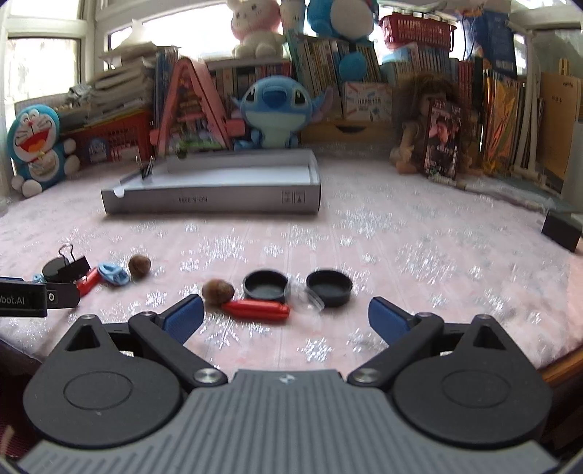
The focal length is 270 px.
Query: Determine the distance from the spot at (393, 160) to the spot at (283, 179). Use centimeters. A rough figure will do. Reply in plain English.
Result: The spot at (283, 179) lies at a distance from the spot at (393, 160) of about 27 centimeters.
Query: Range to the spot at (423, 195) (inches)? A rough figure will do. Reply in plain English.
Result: Measured from the camera, the spot at (423, 195) is 15 inches away.
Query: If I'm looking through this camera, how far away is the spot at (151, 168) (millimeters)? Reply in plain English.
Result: The distance between the lens and the spot at (151, 168) is 450 millimeters.
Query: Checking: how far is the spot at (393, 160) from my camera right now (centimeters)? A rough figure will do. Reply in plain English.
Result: The depth of the spot at (393, 160) is 55 centimeters.
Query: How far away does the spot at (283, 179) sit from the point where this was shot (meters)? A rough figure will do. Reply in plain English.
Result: In camera coordinates, the spot at (283, 179) has a depth of 0.44 meters.
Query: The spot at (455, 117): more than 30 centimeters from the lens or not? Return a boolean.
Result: True
